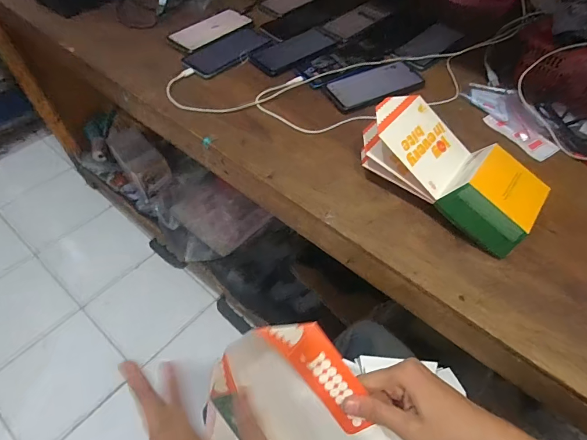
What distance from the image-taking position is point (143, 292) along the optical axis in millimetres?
1367

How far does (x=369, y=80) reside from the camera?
24.51 inches

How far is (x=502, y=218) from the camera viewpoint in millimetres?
405

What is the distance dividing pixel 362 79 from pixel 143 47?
1.368 feet

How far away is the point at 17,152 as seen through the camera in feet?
5.500

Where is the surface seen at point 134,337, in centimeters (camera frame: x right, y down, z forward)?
(-52.0, 38.9, 128.5)

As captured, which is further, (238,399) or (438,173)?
(438,173)

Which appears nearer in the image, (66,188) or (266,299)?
(266,299)

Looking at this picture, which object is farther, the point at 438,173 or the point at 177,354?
the point at 177,354

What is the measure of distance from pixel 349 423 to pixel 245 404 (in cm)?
9.3

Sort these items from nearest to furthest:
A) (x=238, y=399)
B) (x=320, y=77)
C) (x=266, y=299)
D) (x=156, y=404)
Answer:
(x=156, y=404)
(x=238, y=399)
(x=320, y=77)
(x=266, y=299)

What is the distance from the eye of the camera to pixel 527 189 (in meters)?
0.426

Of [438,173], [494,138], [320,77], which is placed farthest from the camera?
[320,77]

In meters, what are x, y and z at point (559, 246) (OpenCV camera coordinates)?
(0.357, 0.035, 0.469)

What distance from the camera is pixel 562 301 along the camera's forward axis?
0.419 meters

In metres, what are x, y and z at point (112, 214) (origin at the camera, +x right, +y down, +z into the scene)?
(-0.708, -0.025, 1.540)

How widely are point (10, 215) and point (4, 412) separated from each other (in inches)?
30.18

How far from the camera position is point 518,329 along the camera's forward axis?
39.5 cm

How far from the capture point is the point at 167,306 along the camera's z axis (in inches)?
53.71

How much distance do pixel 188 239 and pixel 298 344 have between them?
981 mm

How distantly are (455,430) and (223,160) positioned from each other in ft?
1.453

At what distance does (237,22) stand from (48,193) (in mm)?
1329

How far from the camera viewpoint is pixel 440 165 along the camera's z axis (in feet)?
1.537
